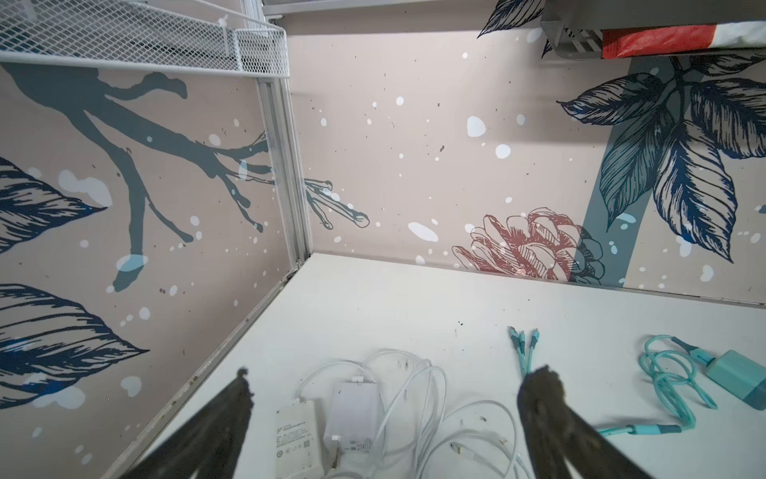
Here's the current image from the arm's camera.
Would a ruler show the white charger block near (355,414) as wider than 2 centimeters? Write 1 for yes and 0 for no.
1
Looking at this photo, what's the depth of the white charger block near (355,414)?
26.6 centimeters.
